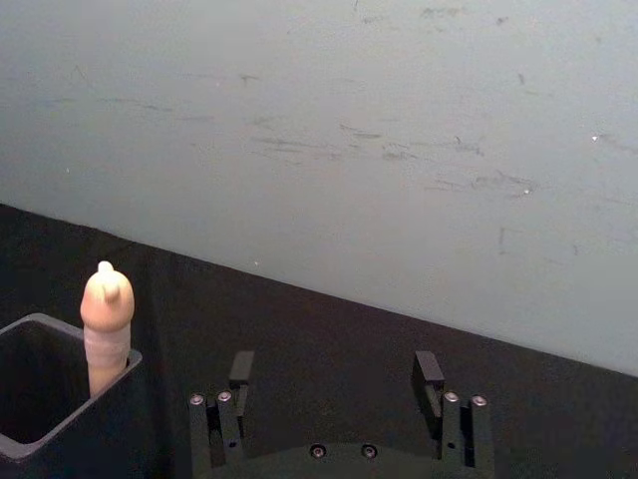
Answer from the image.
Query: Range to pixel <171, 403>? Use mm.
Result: 311 mm
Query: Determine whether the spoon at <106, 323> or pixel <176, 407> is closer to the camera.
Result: the spoon at <106, 323>
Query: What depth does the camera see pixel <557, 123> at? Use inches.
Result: 12.5 in
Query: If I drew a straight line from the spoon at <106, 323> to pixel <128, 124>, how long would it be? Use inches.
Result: 15.5 in
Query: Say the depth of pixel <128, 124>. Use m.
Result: 0.463 m
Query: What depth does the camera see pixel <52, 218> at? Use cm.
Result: 55.0 cm
